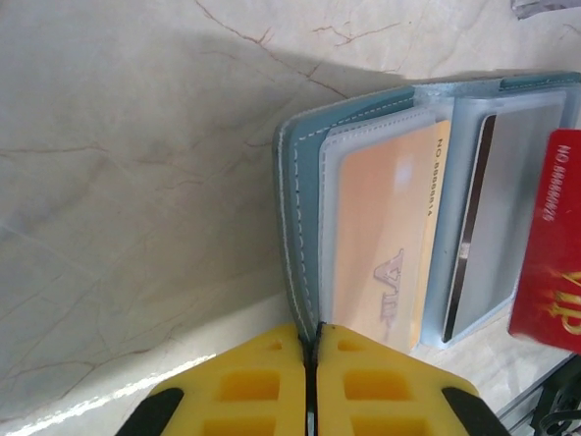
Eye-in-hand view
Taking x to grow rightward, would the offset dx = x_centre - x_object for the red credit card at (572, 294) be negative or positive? Negative
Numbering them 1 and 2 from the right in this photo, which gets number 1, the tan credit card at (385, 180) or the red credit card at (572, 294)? The red credit card
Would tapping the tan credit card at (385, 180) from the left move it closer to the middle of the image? No
